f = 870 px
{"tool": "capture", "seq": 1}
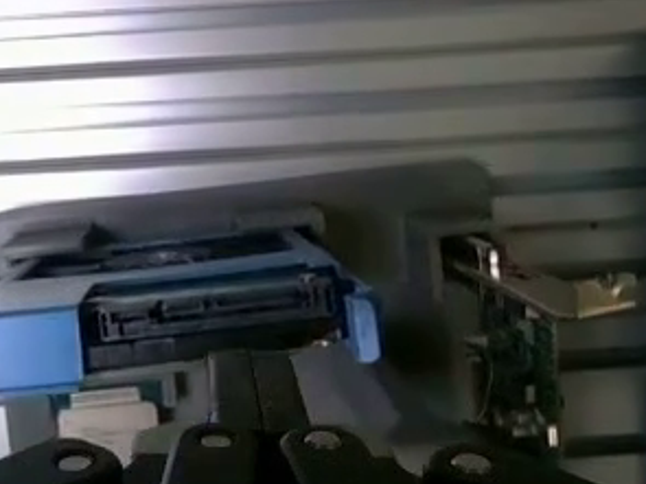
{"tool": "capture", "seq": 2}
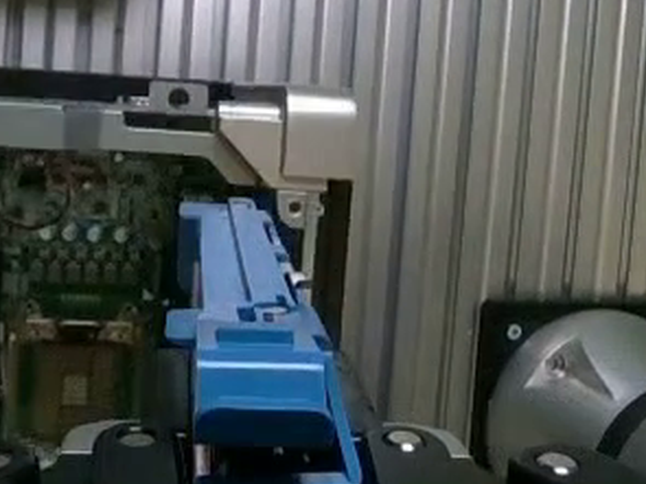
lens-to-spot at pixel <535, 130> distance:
0.575 m
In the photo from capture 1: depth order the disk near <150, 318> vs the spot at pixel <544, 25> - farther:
the spot at pixel <544, 25>
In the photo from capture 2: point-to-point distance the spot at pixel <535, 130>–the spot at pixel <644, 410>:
0.178 m
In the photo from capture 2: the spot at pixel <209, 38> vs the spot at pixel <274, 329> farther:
the spot at pixel <209, 38>
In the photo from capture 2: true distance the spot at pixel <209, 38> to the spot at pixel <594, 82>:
0.256 m
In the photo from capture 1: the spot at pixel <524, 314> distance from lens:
0.325 m
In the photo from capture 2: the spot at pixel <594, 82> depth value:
0.583 m
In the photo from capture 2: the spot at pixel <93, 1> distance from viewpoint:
0.473 m
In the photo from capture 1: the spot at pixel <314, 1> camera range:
0.367 m
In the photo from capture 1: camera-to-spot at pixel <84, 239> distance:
0.334 m
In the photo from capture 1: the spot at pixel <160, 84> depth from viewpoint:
0.362 m
